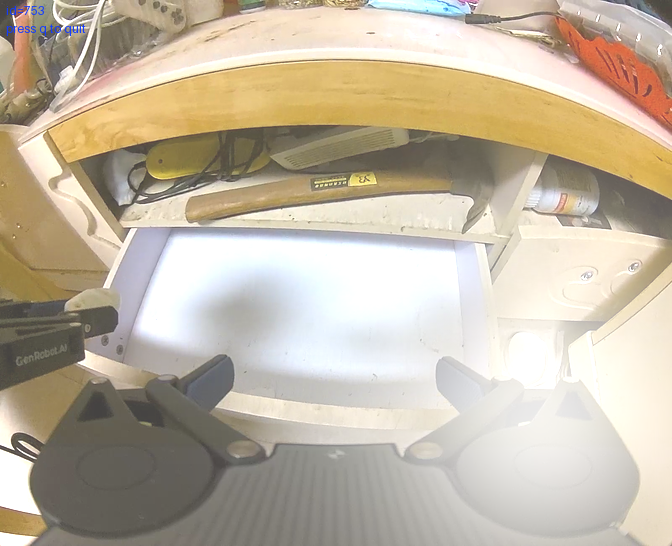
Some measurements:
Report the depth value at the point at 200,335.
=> 0.336 m
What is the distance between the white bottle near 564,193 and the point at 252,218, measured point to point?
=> 0.335 m
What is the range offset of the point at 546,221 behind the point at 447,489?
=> 0.248 m
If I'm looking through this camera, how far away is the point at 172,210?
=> 0.324 m
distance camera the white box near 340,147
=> 0.297 m
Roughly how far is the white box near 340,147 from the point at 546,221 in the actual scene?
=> 0.245 m
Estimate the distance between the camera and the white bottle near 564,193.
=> 0.256 m
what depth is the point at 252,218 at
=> 0.307 m
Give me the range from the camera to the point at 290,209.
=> 0.309 m
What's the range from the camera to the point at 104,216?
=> 0.297 m
